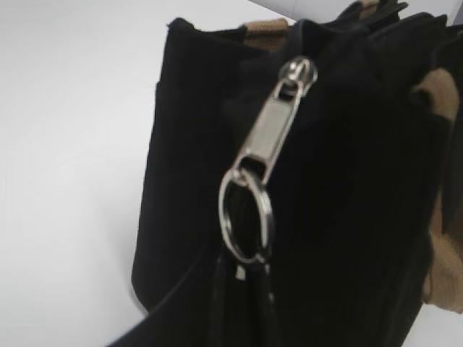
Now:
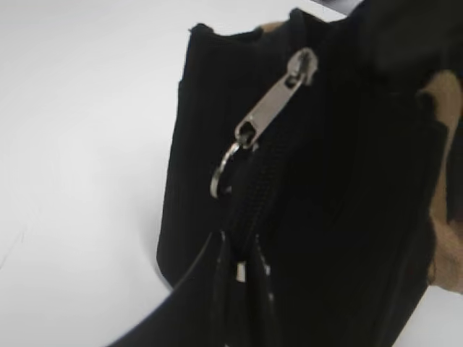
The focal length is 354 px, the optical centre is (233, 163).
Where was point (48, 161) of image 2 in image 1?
[12, 175]
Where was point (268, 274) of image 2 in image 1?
on the gripper
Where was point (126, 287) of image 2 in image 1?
[95, 313]
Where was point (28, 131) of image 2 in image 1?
out of view
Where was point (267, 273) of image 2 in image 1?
on the gripper
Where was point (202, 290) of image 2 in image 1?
on the gripper
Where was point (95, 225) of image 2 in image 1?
[61, 245]
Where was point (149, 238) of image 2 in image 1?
[122, 258]
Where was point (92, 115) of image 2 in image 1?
[64, 127]
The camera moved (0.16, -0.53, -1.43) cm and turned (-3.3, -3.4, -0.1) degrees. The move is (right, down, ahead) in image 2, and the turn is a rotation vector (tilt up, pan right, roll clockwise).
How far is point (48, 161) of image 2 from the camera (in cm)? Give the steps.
In image 1: (12, 175)
Lens distortion: small
With the camera's turn undone = (12, 175) rotated by (3.3, 3.4, 0.1) degrees = (40, 154)
Shift in x = 40 - 48 = -8 px, too small to triangulate
Depth by eye: about 30.9 cm
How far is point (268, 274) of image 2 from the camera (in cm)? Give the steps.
In image 1: it moves with the camera, so can't triangulate
Depth by eye: about 8.8 cm
